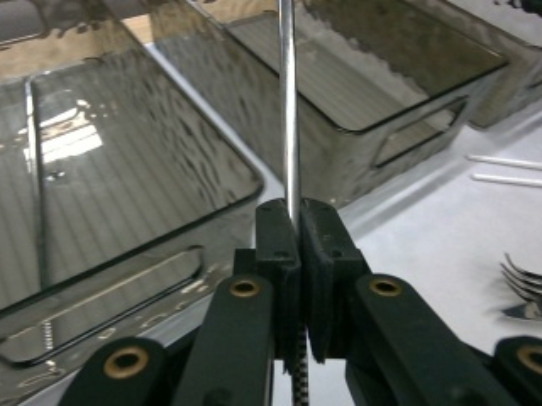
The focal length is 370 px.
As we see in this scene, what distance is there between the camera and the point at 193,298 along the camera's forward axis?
0.193 meters

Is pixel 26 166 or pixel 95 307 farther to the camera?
pixel 26 166

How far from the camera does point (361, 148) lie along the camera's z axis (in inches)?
7.78

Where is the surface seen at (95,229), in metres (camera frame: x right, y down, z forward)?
(-0.107, 0.016, 0.221)

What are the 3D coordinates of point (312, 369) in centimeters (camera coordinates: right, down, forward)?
(2.1, 8.4, 18.6)

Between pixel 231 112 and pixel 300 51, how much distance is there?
139 mm

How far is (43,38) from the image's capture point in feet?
0.973

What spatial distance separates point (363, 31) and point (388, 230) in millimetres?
196

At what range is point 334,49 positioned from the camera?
0.372 m

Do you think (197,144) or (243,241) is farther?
(197,144)

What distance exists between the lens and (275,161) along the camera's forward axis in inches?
10.04

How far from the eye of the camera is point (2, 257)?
0.668 feet

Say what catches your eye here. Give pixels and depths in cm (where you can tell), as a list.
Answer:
- long metal spoon [290, 102]
- thin metal rod [36, 170]: 24.5 cm

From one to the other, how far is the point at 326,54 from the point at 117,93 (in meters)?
0.204

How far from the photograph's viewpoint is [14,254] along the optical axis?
0.205 m

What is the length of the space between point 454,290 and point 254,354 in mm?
204

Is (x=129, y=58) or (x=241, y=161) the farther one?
(x=129, y=58)

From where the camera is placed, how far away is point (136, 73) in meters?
0.249
